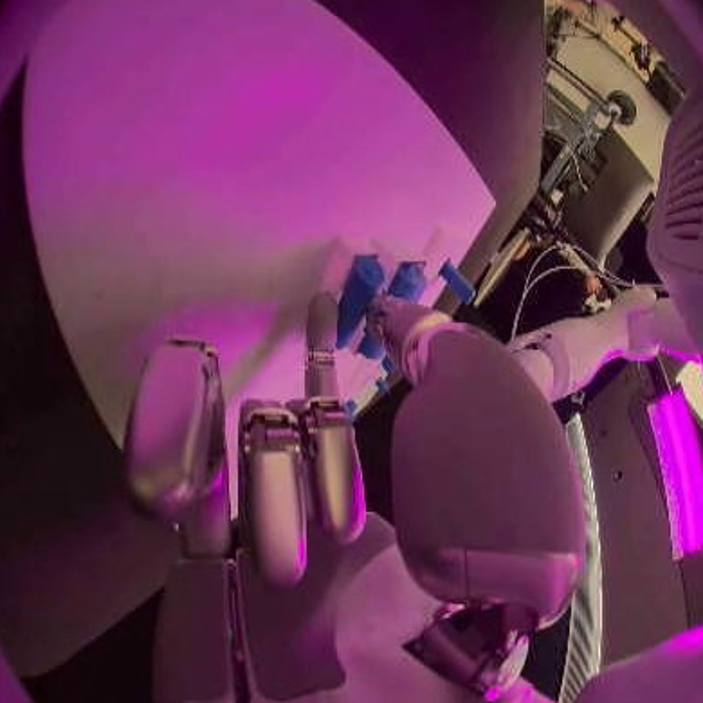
What is the distance between the spot at <493, 159> and the spot at <300, 220>, measured point to point, in centimetres? Approx. 20.6 centimetres.
camera to the spot at <300, 220> longer than camera to the spot at <493, 159>? (yes/no) No.
Give me the direct distance from the spot at <570, 379> to the spot at <314, 132>. (Unit: centimetres) Approx. 47.2 centimetres.
Which would the camera see as farther away: the spot at <570, 379> or the spot at <314, 132>? The spot at <570, 379>.
Does the spot at <503, 145> lie beyond 12 centimetres of the camera? (yes/no) Yes.
